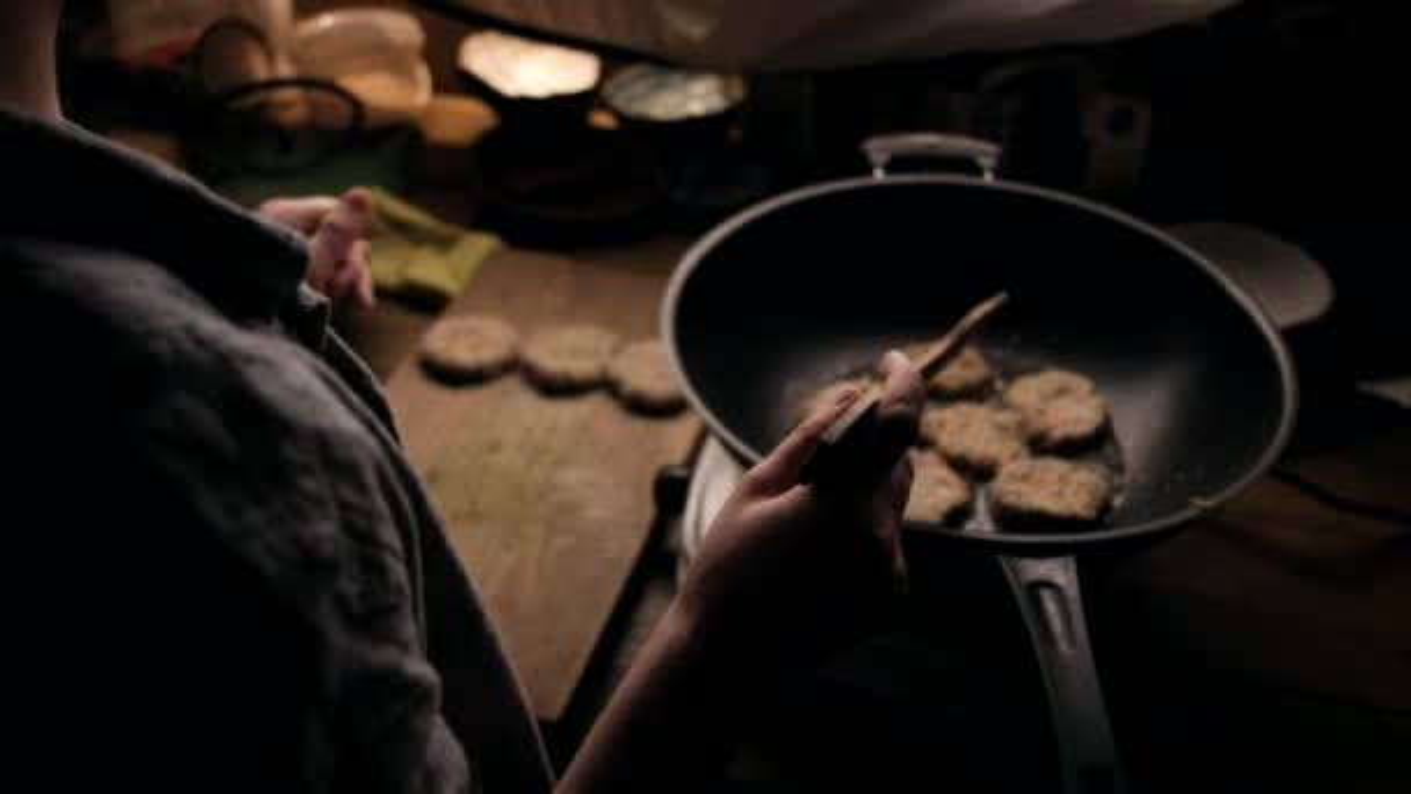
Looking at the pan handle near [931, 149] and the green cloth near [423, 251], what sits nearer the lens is the pan handle.
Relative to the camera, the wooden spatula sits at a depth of 73.9 cm.
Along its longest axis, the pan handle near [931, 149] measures 8.4 cm.
